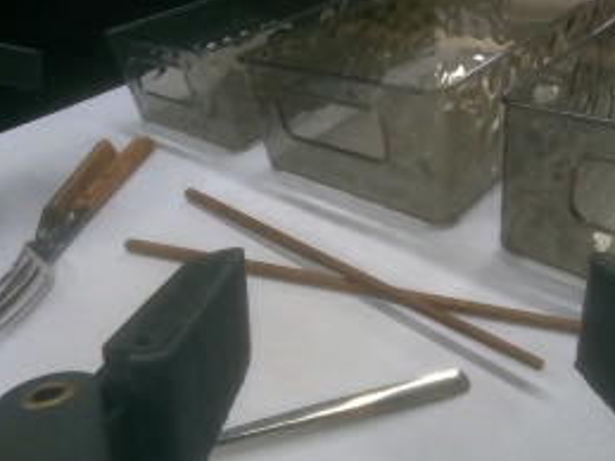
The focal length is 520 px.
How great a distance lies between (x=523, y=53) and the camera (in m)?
0.26

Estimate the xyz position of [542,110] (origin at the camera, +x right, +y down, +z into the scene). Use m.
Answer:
(0.090, -0.046, 0.189)

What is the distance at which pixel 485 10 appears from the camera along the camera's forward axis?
1.497ft

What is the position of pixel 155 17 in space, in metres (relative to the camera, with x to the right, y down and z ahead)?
(-0.131, -0.186, 0.476)

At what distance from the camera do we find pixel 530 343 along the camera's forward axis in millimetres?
198

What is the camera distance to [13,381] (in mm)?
243

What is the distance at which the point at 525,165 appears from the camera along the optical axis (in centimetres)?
20.8

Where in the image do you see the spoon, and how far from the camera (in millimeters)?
[345, 405], 188 millimeters

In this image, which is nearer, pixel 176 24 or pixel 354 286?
pixel 354 286

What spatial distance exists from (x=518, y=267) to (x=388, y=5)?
26.9 centimetres

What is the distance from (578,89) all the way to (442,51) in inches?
10.17

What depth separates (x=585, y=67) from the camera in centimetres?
25.0

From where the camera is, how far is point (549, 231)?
21.5 centimetres

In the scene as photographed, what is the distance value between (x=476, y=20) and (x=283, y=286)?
0.35 metres

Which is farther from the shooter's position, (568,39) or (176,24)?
(176,24)

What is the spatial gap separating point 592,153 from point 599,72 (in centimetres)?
11.4

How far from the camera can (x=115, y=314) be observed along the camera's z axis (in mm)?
267

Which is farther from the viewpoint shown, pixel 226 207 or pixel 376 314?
pixel 226 207
